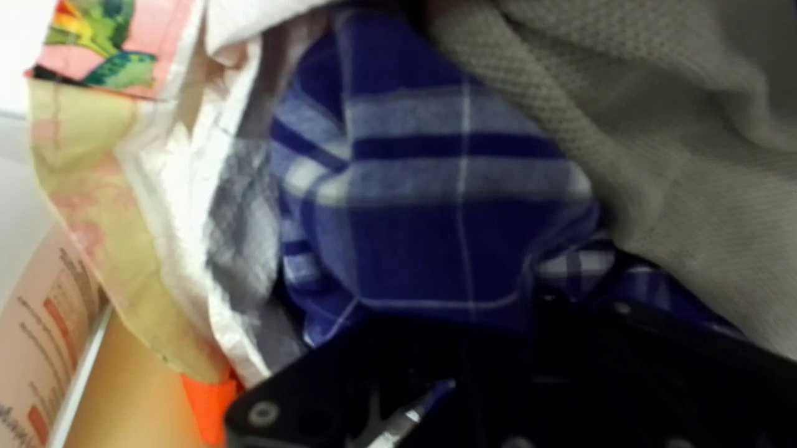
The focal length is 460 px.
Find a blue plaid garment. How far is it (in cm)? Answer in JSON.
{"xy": [441, 209], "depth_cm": 10.5}
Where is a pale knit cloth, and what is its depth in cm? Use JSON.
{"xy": [695, 181], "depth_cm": 14.7}
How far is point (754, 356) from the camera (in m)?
0.100
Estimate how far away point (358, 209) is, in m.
0.106
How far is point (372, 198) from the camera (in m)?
0.105
